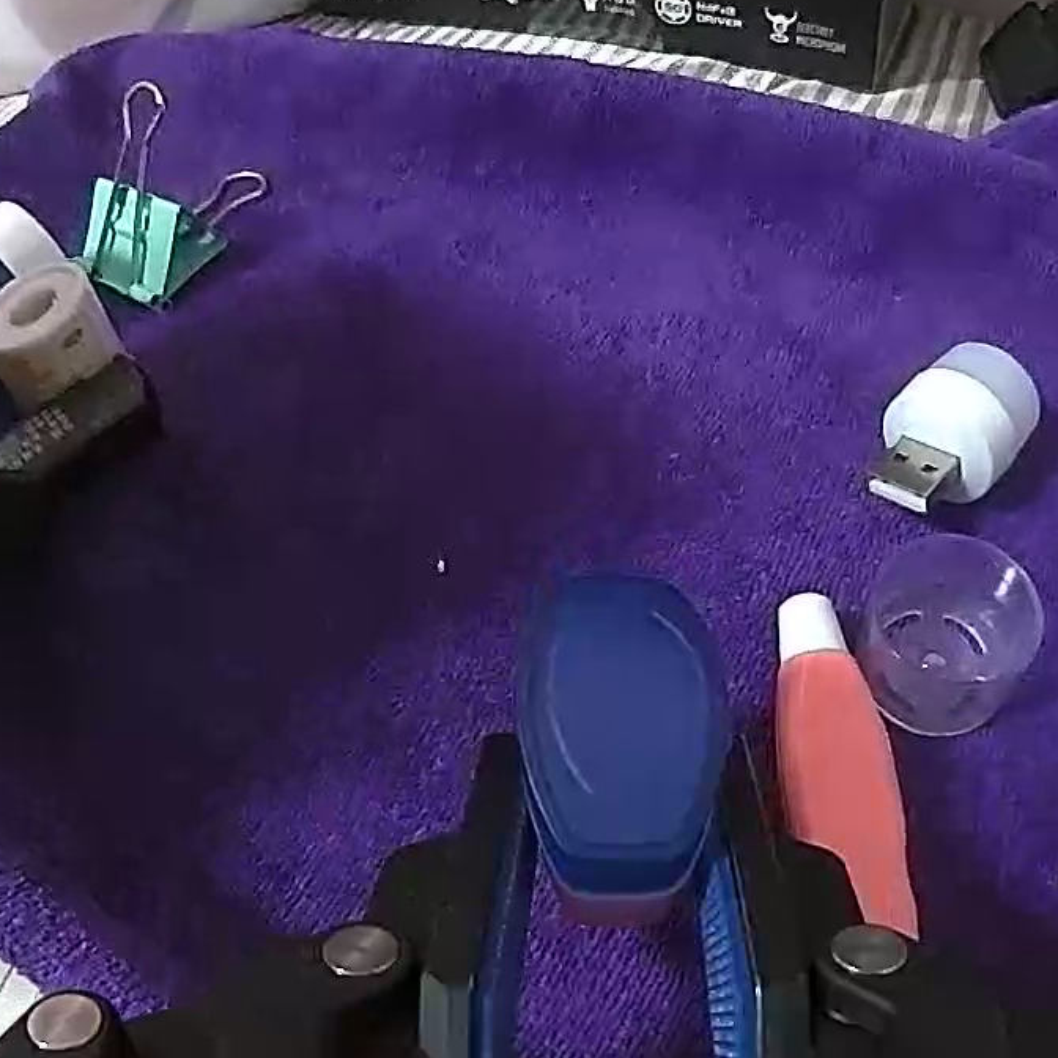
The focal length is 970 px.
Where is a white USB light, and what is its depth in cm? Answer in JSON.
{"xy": [956, 418], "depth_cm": 15.8}
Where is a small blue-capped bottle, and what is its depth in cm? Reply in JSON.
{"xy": [619, 690], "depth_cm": 10.0}
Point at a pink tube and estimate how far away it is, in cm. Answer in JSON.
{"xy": [836, 754], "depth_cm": 13.2}
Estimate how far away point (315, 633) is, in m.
0.162
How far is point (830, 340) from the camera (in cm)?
19.5
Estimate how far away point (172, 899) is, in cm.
13.4
